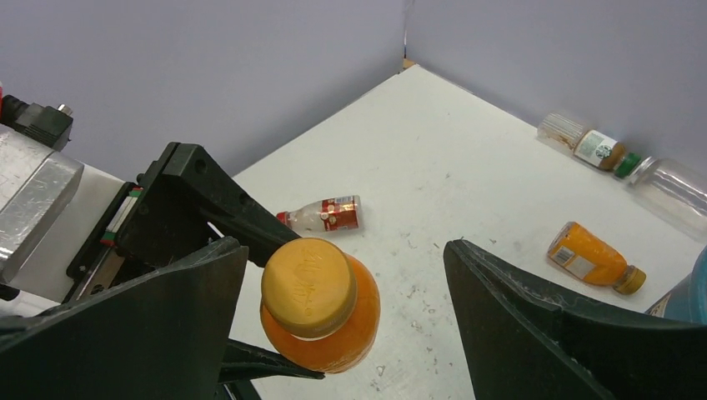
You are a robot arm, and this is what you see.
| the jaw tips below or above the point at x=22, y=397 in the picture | above |
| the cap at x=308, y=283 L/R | left |
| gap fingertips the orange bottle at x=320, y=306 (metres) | 0.027 |
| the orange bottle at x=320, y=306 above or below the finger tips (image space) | below |
